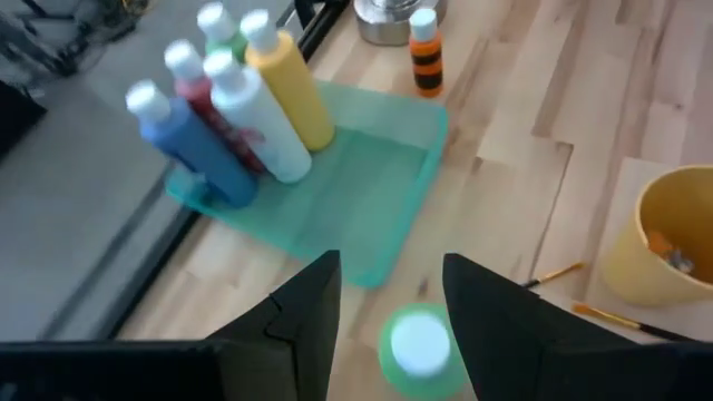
**Question:** How deep is the green bottle located at 420,348 relative to the fingertips, in the gripper's pointing direction (cm)? Tell me briefly.
**Answer:** 3cm along the approach axis.

**Question:** Should you shift left or right to be lined up with the green bottle located at 420,348? Tell me briefly.
**Answer:** Confirmed: right.

**Question:** fingers to the tray located at 383,206 how far
Give it in cm. Tell me briefly.
**Answer:** Close to 27cm.

